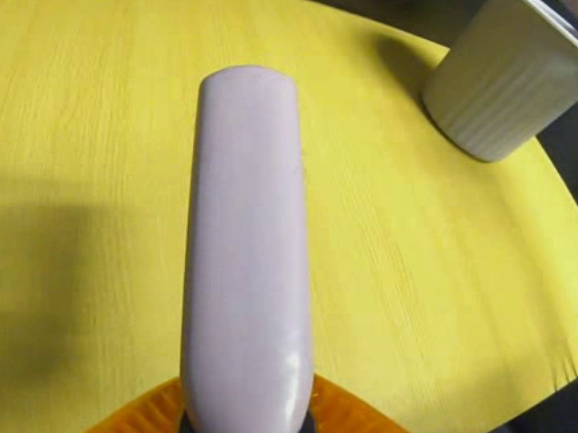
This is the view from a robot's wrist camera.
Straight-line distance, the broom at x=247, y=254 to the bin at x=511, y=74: 52.5 cm.
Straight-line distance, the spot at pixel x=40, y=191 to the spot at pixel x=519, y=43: 56.5 cm.
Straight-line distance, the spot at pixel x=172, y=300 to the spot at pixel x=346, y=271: 15.9 cm.
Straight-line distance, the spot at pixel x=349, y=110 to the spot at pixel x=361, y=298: 28.2 cm.
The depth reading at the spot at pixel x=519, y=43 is 45.2 cm.
